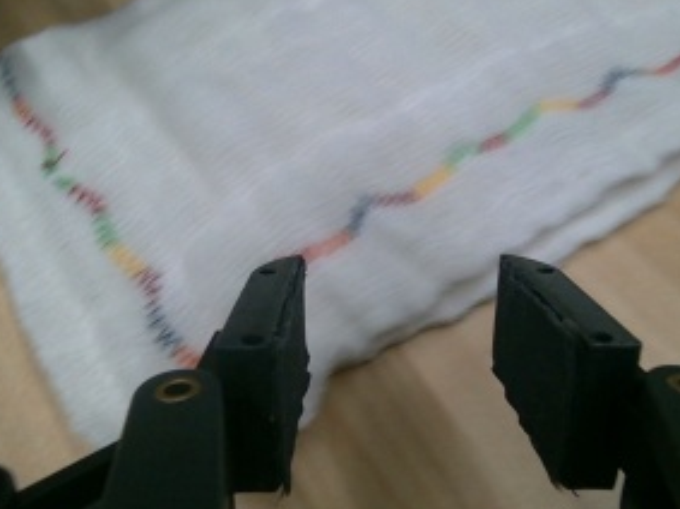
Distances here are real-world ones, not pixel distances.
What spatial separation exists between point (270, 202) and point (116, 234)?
0.141 ft

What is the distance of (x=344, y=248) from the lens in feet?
0.469

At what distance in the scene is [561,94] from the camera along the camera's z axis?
0.527 feet

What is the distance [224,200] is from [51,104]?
0.223 ft

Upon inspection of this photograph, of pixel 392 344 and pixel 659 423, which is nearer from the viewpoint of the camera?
pixel 659 423

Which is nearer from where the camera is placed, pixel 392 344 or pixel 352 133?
pixel 392 344

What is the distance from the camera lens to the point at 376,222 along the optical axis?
14.5 centimetres

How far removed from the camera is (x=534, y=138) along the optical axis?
0.154 meters

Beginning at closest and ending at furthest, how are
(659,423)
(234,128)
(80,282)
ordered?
(659,423), (80,282), (234,128)

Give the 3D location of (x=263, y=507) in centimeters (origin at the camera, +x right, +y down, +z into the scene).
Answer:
(-1.7, 5.6, 11.5)

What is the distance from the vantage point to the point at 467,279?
0.138m

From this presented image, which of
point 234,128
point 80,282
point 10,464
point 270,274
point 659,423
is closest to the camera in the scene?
point 659,423

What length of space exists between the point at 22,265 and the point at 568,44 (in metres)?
0.178

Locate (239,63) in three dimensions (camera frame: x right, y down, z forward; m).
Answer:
(-0.032, -0.061, 0.167)

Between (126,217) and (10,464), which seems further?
(126,217)

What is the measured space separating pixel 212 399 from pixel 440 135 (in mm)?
114

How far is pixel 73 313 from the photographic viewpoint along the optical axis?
0.446ft

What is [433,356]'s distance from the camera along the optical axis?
0.427 ft

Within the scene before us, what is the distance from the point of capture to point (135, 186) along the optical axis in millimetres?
153

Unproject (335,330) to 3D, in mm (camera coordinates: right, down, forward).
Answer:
(-1, 19, 133)

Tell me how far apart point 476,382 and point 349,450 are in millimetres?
35

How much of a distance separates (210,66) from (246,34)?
16mm

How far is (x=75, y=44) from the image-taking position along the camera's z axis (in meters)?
0.178
